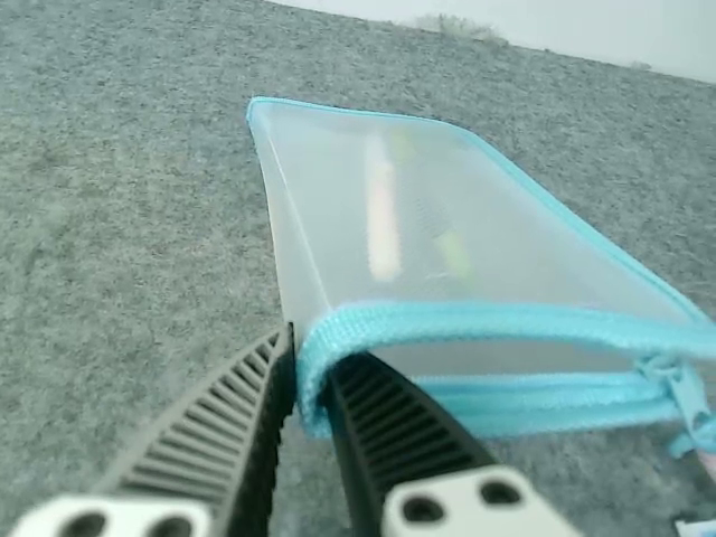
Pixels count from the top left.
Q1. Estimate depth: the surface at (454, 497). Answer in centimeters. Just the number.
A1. 7.3

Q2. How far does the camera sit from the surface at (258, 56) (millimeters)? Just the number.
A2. 324

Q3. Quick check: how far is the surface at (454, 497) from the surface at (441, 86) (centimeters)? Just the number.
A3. 30.4

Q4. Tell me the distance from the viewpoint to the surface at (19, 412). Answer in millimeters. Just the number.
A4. 179

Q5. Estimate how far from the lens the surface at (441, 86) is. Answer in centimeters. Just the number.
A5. 33.3

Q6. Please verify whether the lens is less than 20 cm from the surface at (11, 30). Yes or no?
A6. No

